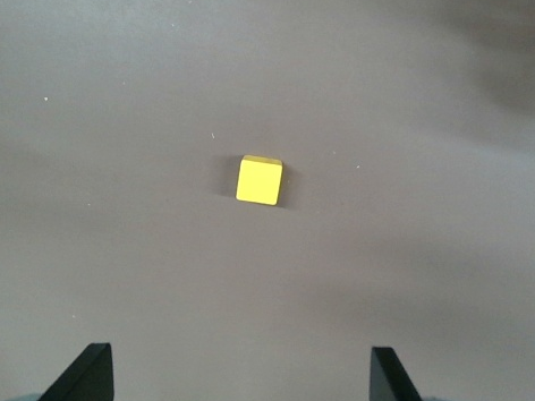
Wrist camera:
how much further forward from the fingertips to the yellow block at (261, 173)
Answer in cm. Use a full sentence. Counting only the direction the gripper points, the yellow block at (261, 173) is ahead of the jaw tips by 37.0 cm.
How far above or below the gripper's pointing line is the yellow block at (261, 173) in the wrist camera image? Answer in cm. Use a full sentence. The up/down move of the end effector in its own frame that lines it up with the yellow block at (261, 173) is 4.6 cm up.
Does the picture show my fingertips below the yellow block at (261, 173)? Yes.
